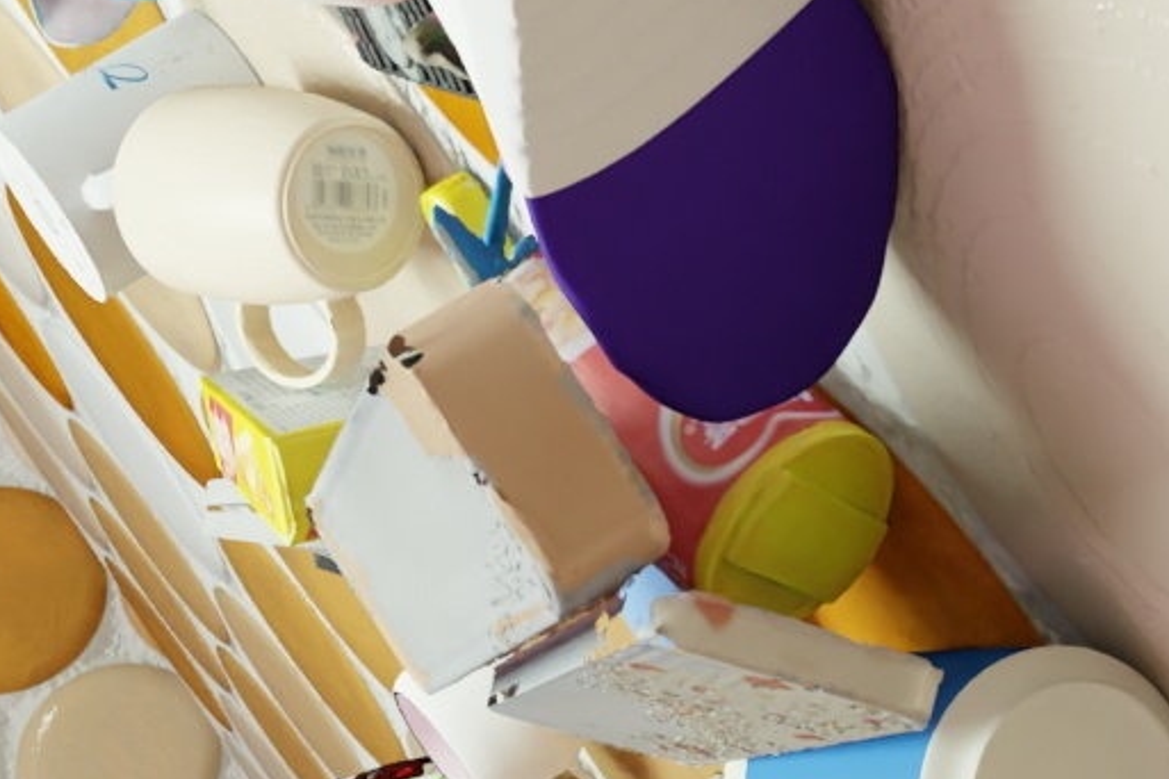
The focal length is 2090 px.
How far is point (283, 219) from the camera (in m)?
0.730
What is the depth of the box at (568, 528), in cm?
54.9
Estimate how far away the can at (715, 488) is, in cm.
60.3
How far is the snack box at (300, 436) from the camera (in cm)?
81.4
